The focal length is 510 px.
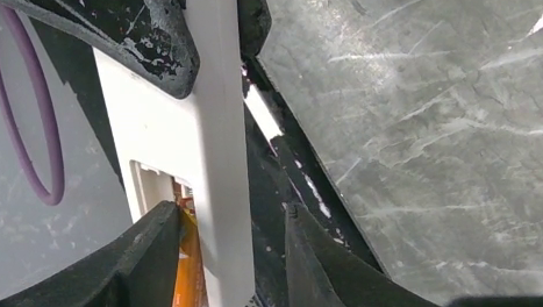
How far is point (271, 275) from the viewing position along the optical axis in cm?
26.6

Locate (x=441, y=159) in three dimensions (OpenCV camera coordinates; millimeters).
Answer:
(70, 3, 213)

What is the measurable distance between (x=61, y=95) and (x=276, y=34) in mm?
169

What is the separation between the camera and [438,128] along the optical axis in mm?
211

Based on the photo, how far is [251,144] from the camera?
10.28 inches

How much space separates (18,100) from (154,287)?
31.1 centimetres

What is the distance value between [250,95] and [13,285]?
286 millimetres

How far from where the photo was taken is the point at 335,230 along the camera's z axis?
24.2cm

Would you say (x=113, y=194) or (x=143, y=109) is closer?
(x=143, y=109)

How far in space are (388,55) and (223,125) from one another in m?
0.12

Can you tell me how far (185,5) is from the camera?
4.09 inches

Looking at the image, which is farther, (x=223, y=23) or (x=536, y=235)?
(x=536, y=235)

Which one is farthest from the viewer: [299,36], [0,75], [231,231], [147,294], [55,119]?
[0,75]

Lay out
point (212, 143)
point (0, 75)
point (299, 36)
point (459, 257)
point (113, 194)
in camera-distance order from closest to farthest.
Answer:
point (212, 143) < point (459, 257) < point (299, 36) < point (113, 194) < point (0, 75)

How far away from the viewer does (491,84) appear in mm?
198

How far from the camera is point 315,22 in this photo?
0.765 ft

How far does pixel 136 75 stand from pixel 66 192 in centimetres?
26.2

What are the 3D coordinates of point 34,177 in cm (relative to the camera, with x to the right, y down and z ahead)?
(-17.3, 1.7, 35.9)

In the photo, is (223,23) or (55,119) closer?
(223,23)

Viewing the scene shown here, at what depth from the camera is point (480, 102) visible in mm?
201

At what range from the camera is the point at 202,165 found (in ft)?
0.42

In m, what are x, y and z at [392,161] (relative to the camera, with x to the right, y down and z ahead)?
(0.053, 0.003, 0.224)

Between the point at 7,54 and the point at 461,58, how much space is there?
12.34 inches
